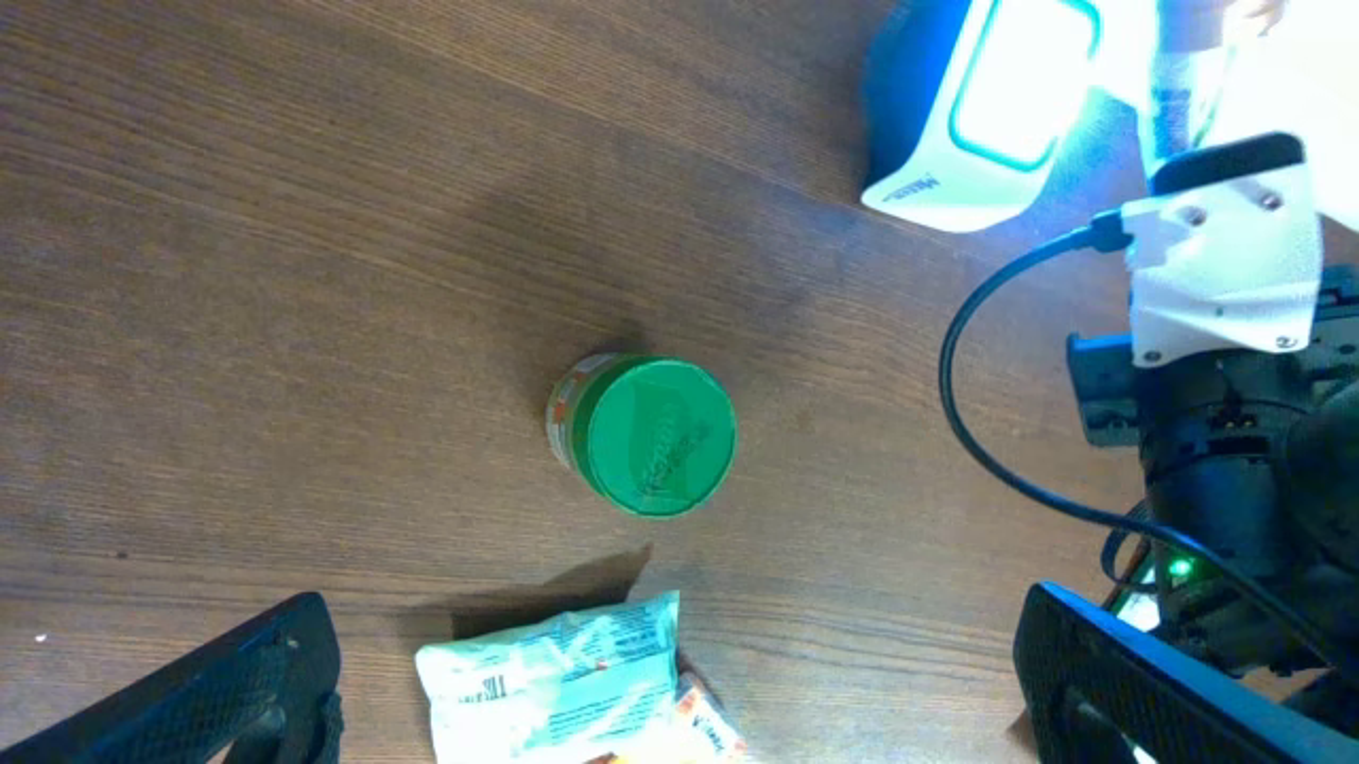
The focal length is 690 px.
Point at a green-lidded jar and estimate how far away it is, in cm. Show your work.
Position in the image: (640, 406)
Edge pixels: (641, 357), (641, 514)
Apparent span = 514 - 357 = 157 px
Real span ~ 6.4 cm
Depth = focal length * real span / apparent span = 690 * 6.4 / 157 = 28.1 cm
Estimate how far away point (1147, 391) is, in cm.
28.0
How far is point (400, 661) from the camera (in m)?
0.326
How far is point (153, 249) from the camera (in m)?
0.278
